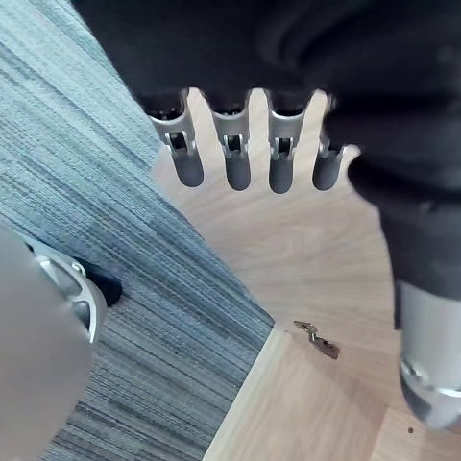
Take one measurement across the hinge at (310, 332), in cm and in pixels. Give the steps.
True size ≈ 10.4 cm
Opposite edges: (296, 320), (337, 356)
Size in the image = √((337 − 296)² + (356 − 320)²) = 55 px
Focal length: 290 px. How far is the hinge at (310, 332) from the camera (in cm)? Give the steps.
Depth = focal length × true size ÷ size in the image = 290 × 10.4 ÷ 55 = 54.8 cm
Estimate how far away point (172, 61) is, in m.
0.067
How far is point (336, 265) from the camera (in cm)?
35.4
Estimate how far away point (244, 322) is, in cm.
66.4
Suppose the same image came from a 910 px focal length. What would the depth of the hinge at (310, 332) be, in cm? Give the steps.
Depth = focal length × true size ÷ size in the image = 910 × 10.4 ÷ 55 = 172.1 cm
